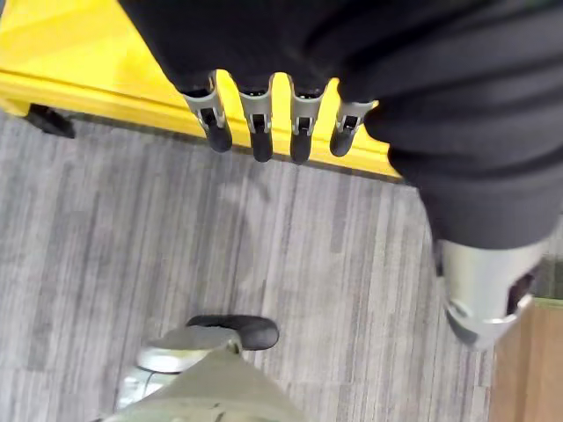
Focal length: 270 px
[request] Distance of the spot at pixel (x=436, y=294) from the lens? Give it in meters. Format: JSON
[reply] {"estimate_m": 0.69}
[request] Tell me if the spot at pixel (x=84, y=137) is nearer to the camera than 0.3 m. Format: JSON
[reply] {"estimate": false}
